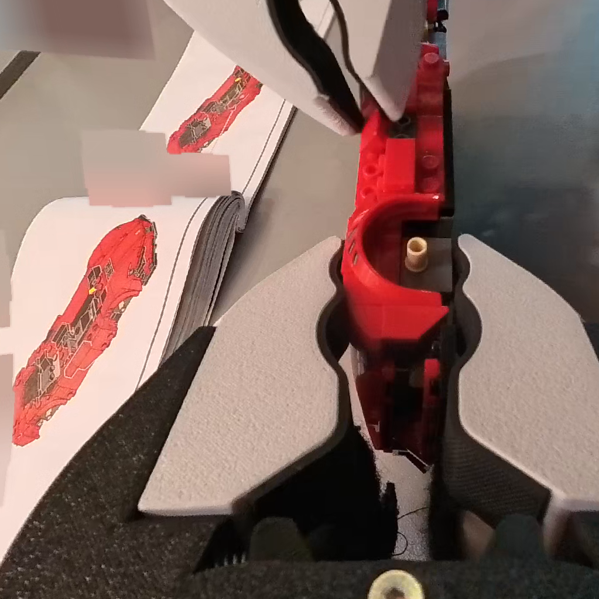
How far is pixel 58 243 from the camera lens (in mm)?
279

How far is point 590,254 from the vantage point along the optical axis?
0.476 feet

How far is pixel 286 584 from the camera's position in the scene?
5.5 centimetres

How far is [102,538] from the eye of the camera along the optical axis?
6.8 centimetres

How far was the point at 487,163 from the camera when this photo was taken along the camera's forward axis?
0.606 feet

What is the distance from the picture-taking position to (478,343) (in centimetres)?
8.4

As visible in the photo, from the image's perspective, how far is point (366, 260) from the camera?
4.16 inches

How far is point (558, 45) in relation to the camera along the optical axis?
7.59 inches
